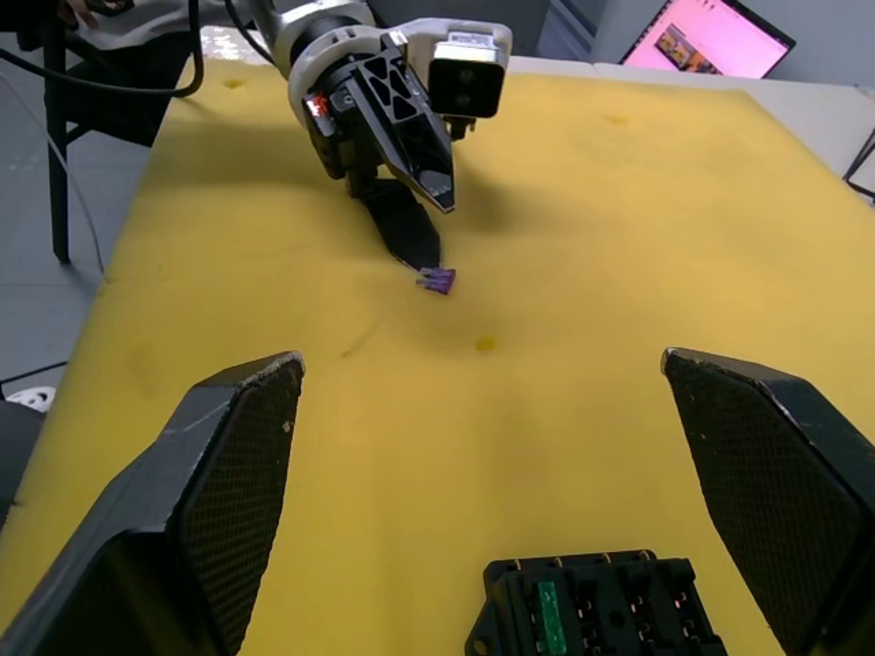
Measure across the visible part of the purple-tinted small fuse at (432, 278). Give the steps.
Physical span: about 1.8 cm
Edges: (420, 275), (453, 283)
Span in pixels = sqrt((453 - 420)^2 + (283 - 275)^2) = 34 px
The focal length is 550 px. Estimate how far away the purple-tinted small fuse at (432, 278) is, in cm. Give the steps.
Depth = focal length * physical span / span in pixels = 550 * 1.8 / 34 = 29.1 cm
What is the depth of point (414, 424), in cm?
22.5
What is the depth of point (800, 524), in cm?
6.7
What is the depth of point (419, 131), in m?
0.25
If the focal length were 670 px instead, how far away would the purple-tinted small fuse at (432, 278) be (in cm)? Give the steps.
Depth = focal length * physical span / span in pixels = 670 * 1.8 / 34 = 35.5 cm
